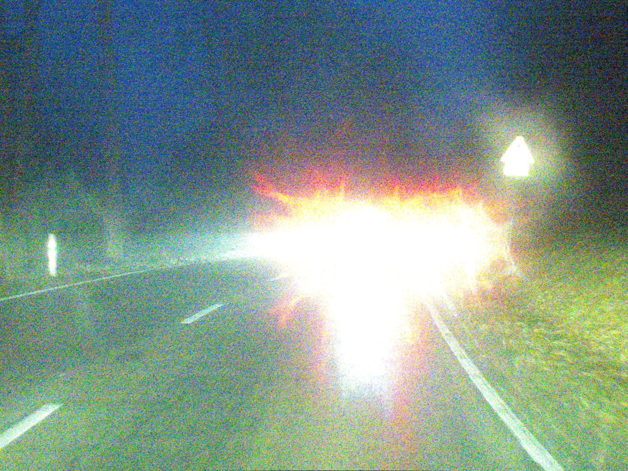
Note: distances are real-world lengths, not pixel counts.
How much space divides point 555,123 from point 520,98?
1.10 m

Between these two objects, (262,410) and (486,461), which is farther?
(262,410)

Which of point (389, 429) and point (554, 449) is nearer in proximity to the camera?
point (554, 449)

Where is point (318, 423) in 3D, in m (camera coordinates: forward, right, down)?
(9.61, 0.03, 1.33)

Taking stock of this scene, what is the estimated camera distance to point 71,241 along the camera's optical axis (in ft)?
92.1

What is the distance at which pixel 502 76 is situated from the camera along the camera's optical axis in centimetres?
3437

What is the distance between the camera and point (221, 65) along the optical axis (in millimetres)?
67217

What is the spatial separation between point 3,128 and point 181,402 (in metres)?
32.3

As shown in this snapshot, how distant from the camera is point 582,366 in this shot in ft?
40.3

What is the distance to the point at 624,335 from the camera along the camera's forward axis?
13.7m

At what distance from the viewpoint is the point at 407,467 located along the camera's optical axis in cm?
831

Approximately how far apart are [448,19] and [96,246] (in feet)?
38.2

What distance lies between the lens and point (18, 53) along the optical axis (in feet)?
137

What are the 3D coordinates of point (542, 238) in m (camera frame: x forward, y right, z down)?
(34.38, 5.86, 0.07)

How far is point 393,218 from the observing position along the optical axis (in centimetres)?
2573

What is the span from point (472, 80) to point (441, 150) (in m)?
1.98

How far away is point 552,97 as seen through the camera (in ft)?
112

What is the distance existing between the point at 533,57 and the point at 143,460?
27.5 meters

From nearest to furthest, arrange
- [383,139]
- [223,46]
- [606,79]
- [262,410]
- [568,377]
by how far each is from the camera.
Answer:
[262,410], [568,377], [383,139], [606,79], [223,46]

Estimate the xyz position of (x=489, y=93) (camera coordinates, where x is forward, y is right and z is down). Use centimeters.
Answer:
(3450, 451, -362)

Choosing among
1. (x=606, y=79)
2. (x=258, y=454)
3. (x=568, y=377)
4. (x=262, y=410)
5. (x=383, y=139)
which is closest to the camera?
(x=258, y=454)

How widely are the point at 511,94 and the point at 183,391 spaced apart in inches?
959

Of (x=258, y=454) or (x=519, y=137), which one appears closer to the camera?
(x=258, y=454)
